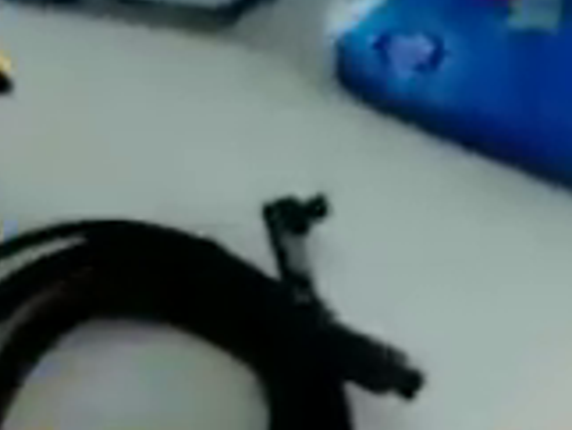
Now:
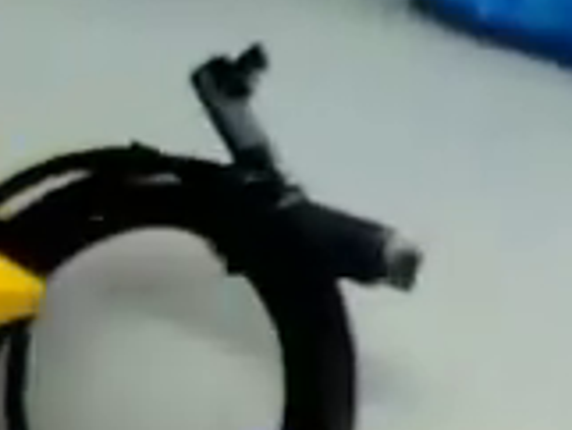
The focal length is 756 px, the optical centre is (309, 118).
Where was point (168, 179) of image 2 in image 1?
moved
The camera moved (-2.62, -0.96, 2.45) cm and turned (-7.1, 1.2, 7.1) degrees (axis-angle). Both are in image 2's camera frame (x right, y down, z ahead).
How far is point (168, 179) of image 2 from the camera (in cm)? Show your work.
Match in image 1: it moved, so can't triangulate
Estimated depth ≈ 15.5 cm
